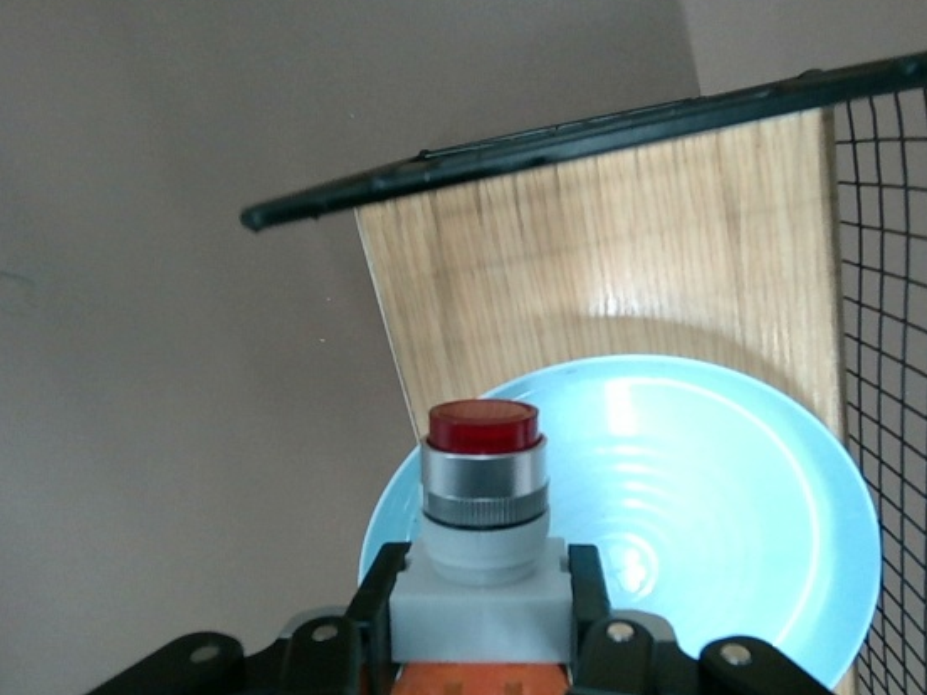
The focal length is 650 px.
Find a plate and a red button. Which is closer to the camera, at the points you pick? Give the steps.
Plate: pixel (722, 506), depth ≈ 24.0 cm
Red button: pixel (477, 425), depth ≈ 12.9 cm
Comparison: 12.9 < 24.0
Answer: red button
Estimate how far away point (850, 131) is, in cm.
35.2
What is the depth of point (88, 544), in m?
0.423
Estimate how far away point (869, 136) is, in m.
0.353
